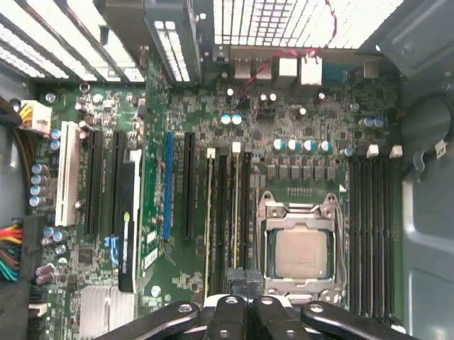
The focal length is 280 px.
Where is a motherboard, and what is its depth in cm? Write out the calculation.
Pixel: (197, 183)
Edge pixels: (34, 204), (391, 178)
Apparent size = sqrt((391 - 34)^2 + (204 - 178)^2) = 358 px
True size: about 30.6 cm
Distance = focal length * true size / apparent size = 280 * 30.6 / 358 = 23.9 cm
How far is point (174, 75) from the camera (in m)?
0.23
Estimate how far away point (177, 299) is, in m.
0.24
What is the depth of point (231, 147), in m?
0.24
